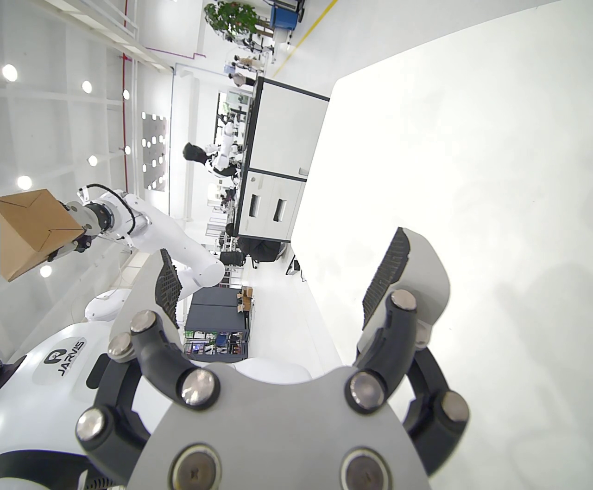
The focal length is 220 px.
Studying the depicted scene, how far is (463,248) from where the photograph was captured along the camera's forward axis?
9.98 inches

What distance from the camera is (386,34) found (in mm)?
1549

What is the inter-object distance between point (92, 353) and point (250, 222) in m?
0.845

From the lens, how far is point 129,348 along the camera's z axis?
73 millimetres

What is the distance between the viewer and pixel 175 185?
682.5cm

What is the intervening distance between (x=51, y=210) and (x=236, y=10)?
5664mm

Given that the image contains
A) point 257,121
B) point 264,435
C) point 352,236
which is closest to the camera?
point 264,435

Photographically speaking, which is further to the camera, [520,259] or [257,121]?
[257,121]

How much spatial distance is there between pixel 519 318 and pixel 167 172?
313.31 inches

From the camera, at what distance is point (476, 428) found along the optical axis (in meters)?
0.201

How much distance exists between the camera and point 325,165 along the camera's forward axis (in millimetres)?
684

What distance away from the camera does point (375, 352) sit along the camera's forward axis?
6.3cm

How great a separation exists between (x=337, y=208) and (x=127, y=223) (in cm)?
50.0

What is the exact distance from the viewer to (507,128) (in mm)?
216

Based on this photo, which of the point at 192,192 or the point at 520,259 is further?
the point at 192,192

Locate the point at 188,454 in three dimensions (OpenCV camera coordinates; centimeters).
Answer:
(-2.2, 4.8, 4.4)

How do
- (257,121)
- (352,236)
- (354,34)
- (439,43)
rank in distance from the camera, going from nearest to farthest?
(439,43)
(352,236)
(257,121)
(354,34)

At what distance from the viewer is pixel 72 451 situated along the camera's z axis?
0.267 metres

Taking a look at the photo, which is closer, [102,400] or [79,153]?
[102,400]

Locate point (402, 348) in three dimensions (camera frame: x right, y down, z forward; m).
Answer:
(0.033, 0.033, 0.062)

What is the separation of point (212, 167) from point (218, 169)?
5.00 inches

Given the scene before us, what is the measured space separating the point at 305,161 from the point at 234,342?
4112mm

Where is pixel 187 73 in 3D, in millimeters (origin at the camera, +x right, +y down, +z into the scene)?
(-2849, -4515, 5991)
